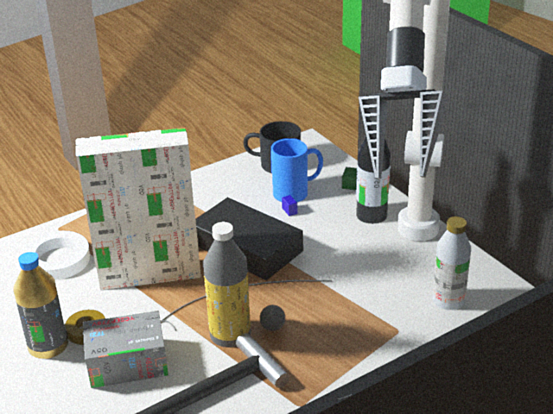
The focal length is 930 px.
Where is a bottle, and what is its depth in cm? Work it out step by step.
Pixel: (226, 288)
Opposite edges: (205, 286), (247, 283)
Span in pixels = √((247 − 205)² + (286 − 283)²) = 42 px
Real span ≈ 6.4 cm
Distance = focal length × real span ÷ span in pixels = 930 × 6.4 ÷ 42 = 141.7 cm
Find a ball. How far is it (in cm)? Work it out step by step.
Pixel: (272, 317)
Opposite edges: (263, 308), (281, 326)
Span in pixels = √((281 − 263)² + (326 − 308)²) = 25 px
Real span ≈ 4.0 cm
Distance = focal length × real span ÷ span in pixels = 930 × 4.0 ÷ 25 = 148.8 cm
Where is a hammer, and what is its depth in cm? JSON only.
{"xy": [225, 378], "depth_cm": 139.8}
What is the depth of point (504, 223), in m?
1.817
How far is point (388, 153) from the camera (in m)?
1.683
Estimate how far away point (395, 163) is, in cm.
206.9
